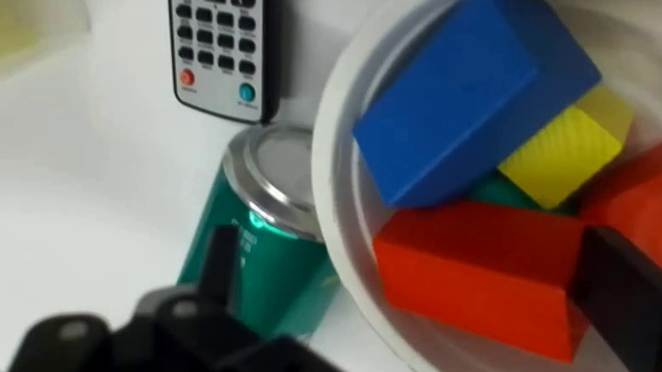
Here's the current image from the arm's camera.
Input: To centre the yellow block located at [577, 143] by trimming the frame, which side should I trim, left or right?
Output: left
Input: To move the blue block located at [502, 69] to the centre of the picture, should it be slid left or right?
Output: left
